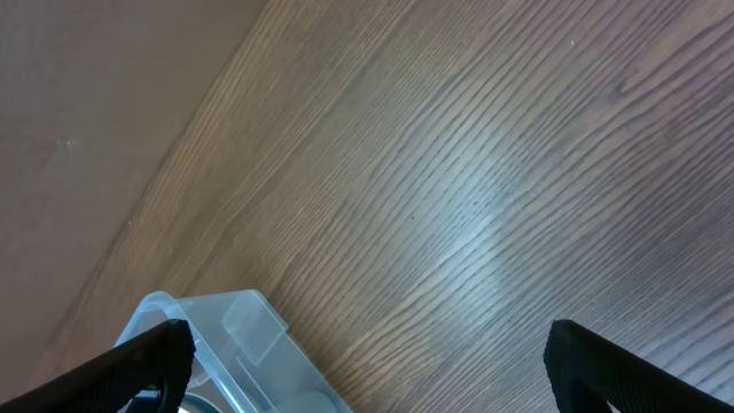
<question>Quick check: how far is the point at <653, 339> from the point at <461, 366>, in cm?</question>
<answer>Looks like 16.0 cm.</answer>
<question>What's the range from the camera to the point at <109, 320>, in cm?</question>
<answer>It's about 58.3 cm away.</answer>
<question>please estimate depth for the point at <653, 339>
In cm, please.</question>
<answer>The camera is 29.8 cm from the point at <653, 339>.</answer>
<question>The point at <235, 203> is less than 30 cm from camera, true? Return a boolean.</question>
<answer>false</answer>
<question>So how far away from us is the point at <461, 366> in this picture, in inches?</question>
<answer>Somewhere near 14.2 in.</answer>
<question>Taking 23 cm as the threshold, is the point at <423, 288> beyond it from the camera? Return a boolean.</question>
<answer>true</answer>
